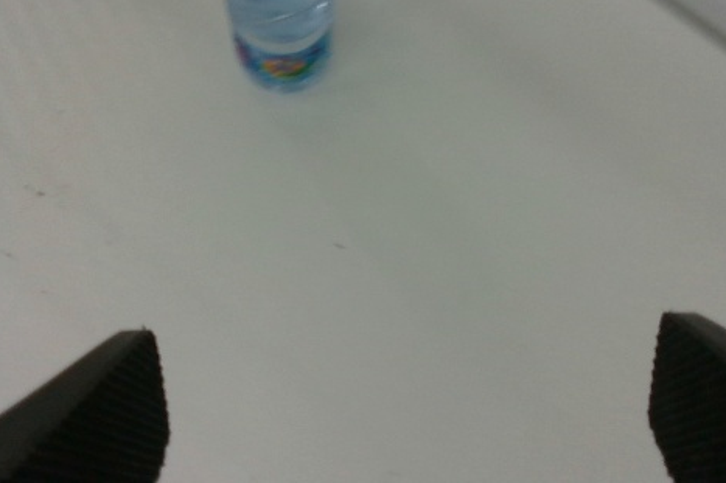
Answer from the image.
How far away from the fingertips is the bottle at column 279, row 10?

32.3 cm

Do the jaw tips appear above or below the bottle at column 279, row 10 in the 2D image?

below

